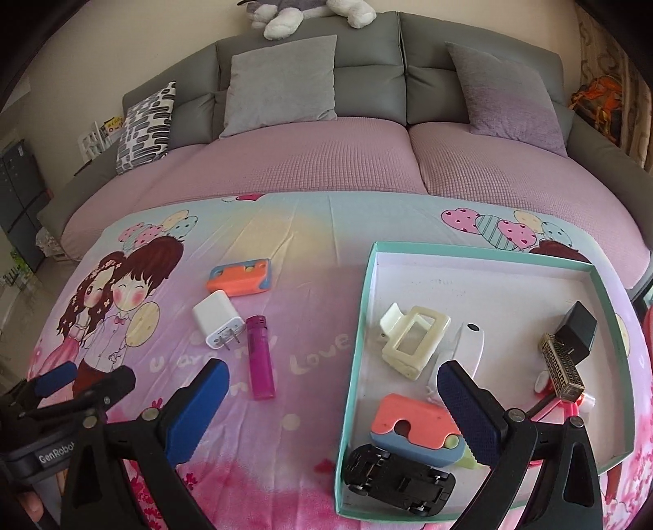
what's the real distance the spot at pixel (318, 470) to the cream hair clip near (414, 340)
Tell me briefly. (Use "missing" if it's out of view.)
Just about 12.0 cm.
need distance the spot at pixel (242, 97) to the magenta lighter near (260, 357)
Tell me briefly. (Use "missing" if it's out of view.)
That's roughly 83.7 cm.
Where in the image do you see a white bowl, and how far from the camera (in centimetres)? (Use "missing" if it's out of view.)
missing
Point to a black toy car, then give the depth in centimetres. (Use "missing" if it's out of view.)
(398, 479), 11.8 cm
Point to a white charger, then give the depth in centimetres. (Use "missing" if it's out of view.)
(218, 319), 21.6 cm
